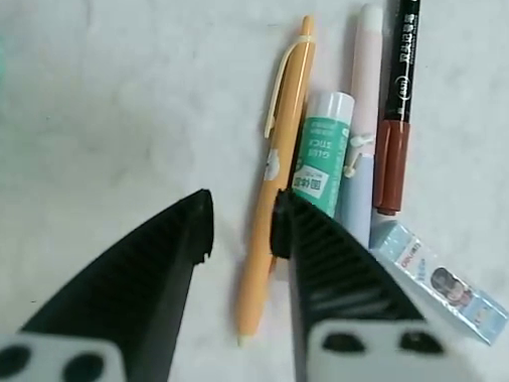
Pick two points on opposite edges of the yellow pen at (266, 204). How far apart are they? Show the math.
Real size ≈ 16.5 cm
Edge pixels: (240, 344), (303, 17)
Size in the image = √((303 - 240)² + (344 - 17)²) = 333 px
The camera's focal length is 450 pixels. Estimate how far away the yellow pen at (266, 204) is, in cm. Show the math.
Distance = focal length × real size / size in the image = 450 × 16.5 / 333 = 22.3 cm
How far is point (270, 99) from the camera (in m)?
0.233
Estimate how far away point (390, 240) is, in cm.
21.5
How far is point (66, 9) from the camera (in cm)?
22.3
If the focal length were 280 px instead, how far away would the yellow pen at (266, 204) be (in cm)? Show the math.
Distance = focal length × real size / size in the image = 280 × 16.5 / 333 = 13.9 cm
